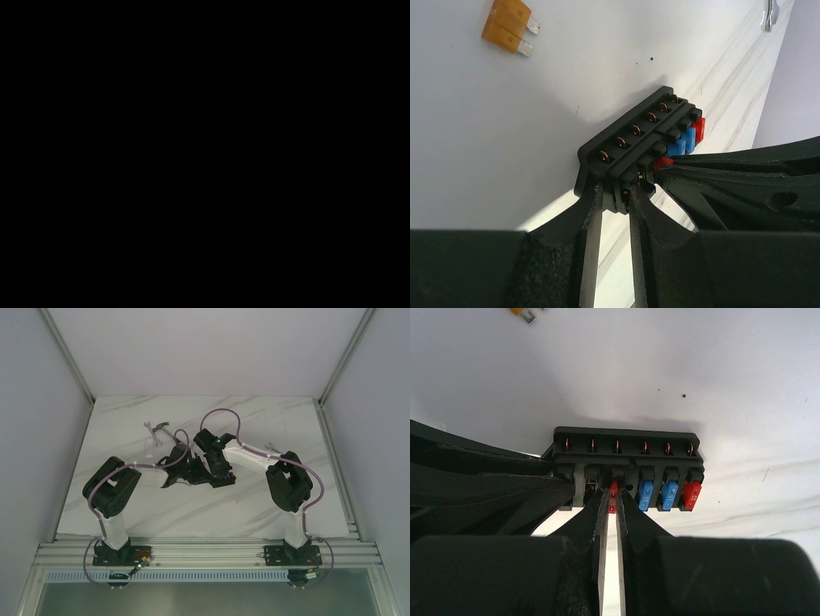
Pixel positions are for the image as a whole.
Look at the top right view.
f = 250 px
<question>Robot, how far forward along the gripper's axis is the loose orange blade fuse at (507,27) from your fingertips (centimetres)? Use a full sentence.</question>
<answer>The forward offset of the loose orange blade fuse at (507,27) from the gripper's fingertips along the gripper's axis is 1.2 cm.</answer>
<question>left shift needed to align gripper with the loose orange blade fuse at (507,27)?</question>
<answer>Yes.</answer>
